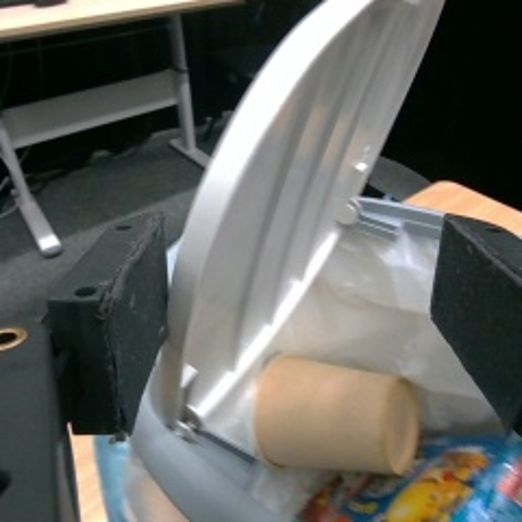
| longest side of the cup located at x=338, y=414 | 10 centimetres. |
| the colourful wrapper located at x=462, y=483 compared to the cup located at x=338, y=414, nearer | The colourful wrapper. |
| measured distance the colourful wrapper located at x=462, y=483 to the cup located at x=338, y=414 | 7 centimetres. |
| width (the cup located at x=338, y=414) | 6 centimetres. |
